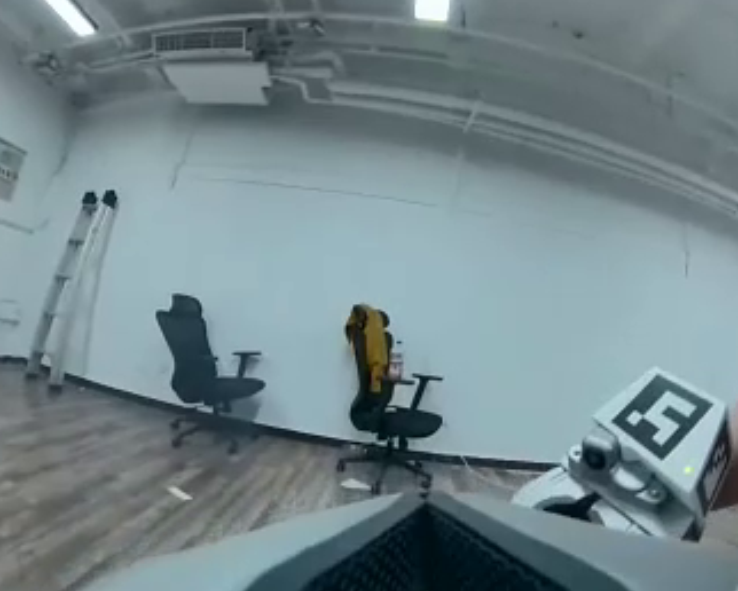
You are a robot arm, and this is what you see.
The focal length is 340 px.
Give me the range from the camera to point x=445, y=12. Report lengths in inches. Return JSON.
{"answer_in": 68.4}
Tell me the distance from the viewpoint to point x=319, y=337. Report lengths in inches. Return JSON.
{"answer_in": 115.5}
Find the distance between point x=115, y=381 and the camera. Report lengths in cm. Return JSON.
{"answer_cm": 304.7}
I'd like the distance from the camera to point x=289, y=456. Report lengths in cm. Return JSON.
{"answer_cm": 242.4}
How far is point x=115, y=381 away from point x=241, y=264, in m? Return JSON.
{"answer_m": 1.756}
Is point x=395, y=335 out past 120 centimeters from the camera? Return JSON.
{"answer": true}
